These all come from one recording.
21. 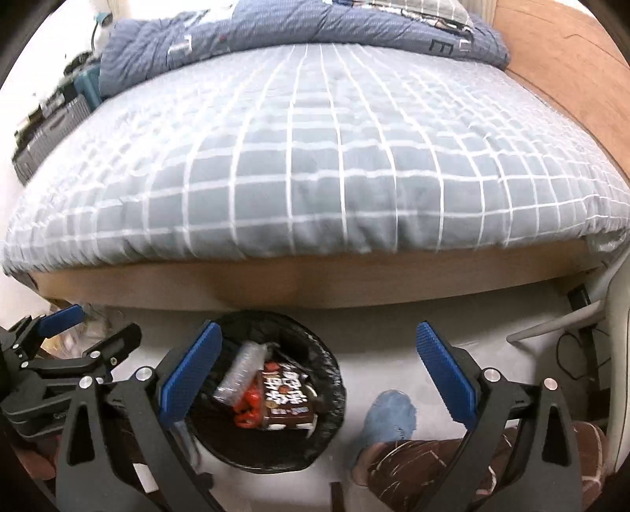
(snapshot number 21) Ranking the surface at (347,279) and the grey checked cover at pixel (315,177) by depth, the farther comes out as the surface at (347,279).
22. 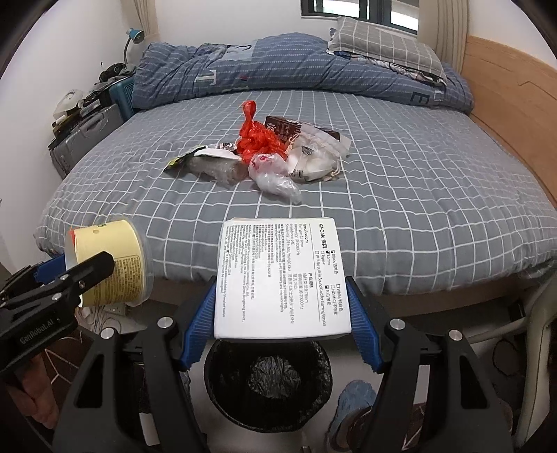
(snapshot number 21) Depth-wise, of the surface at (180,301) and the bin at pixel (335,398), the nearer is the bin at pixel (335,398).
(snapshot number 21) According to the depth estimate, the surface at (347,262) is 277 mm from the camera.
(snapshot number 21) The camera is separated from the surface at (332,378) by 336 mm.
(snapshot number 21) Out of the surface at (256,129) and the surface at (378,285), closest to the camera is the surface at (256,129).
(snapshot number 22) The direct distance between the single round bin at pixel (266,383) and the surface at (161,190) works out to 627 mm.
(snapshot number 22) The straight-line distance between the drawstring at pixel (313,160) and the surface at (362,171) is 115 mm.
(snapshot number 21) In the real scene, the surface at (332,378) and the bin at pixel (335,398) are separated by 32 mm, point to point.
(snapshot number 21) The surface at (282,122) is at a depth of 232 mm.
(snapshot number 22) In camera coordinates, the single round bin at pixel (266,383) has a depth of 550 mm.
